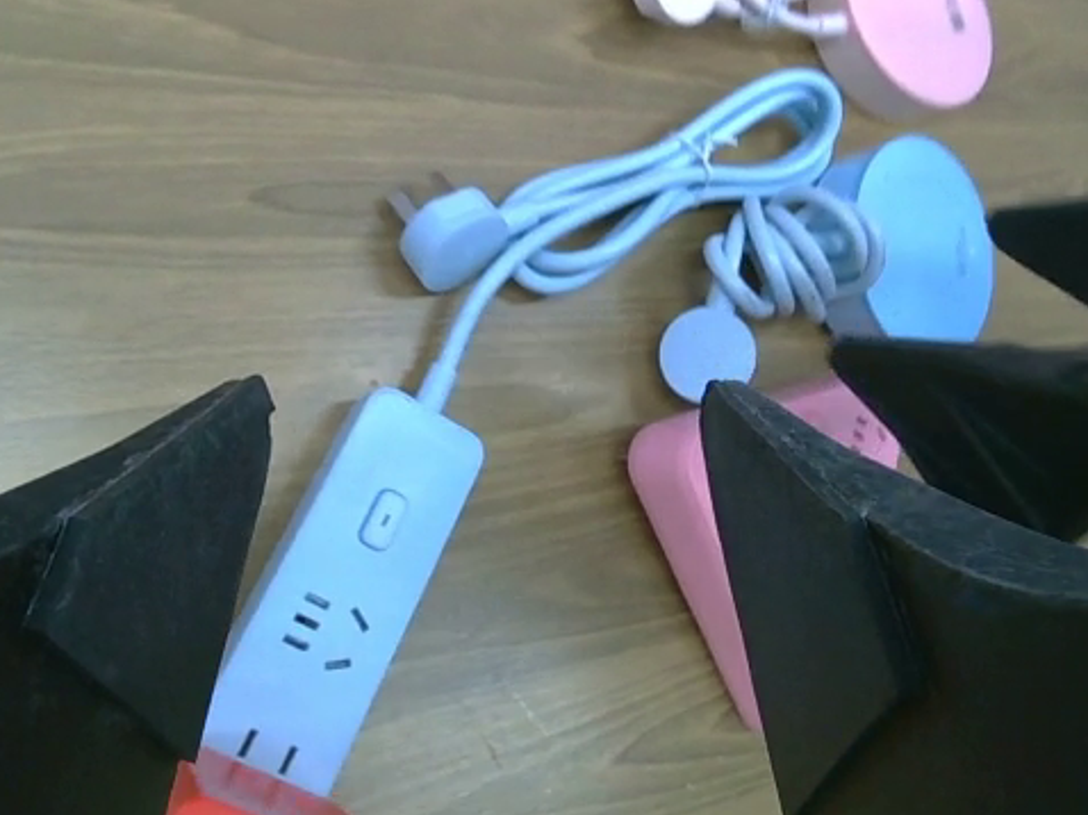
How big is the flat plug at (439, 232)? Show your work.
Physical span ≈ 3.6 cm
Endpoints: (400, 252), (494, 205)
Apparent span = √((494 − 400)² + (252 − 205)²) = 105 px
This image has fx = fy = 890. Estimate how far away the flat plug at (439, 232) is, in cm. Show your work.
Depth = focal length × physical span ÷ apparent span = 890 × 3.6 ÷ 105 = 30.5 cm
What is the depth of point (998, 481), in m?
0.225
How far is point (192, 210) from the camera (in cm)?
29.4
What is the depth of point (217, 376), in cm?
28.8
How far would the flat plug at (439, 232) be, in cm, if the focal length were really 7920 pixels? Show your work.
Depth = focal length × physical span ÷ apparent span = 7920 × 3.6 ÷ 105 = 271.5 cm
